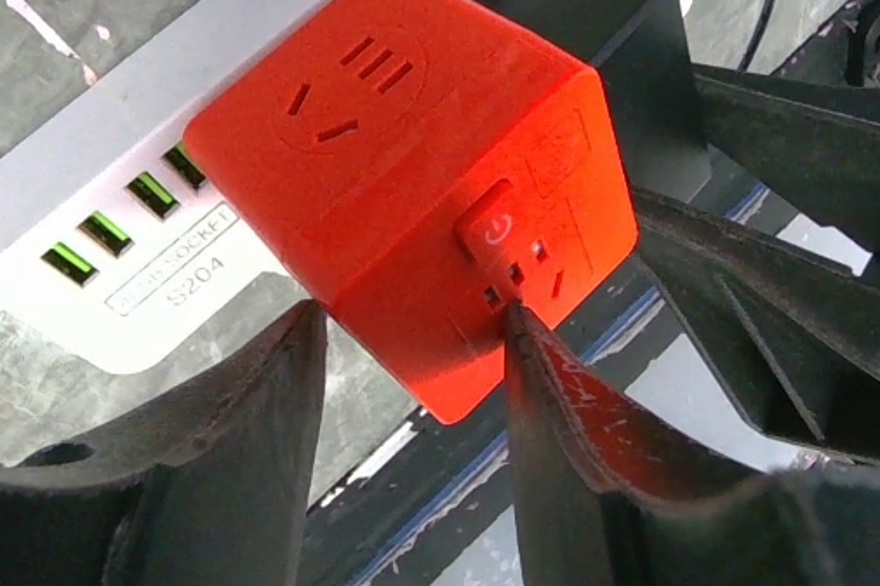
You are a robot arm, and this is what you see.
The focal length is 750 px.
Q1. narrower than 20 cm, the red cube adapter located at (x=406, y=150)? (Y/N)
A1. Y

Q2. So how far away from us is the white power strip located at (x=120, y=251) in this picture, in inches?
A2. Approx. 6 in

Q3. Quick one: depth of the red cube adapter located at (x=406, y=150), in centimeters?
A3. Approx. 12 cm

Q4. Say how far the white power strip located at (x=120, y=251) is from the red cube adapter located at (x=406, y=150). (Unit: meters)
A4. Approx. 0.07 m

